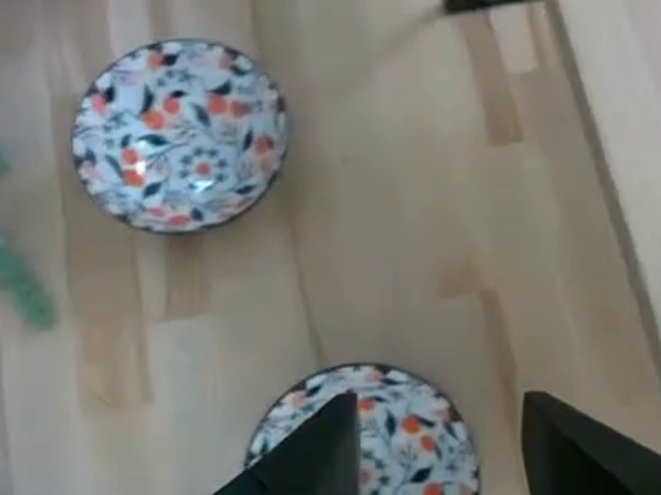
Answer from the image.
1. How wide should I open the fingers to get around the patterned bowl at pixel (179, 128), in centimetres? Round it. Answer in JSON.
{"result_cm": 12}
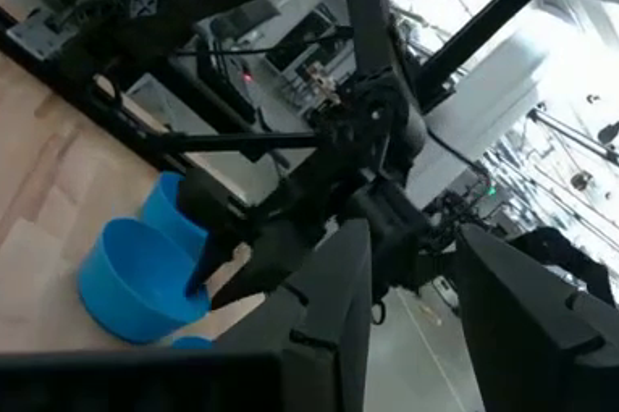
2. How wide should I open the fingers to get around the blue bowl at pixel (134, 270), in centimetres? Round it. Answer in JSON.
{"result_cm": 10}
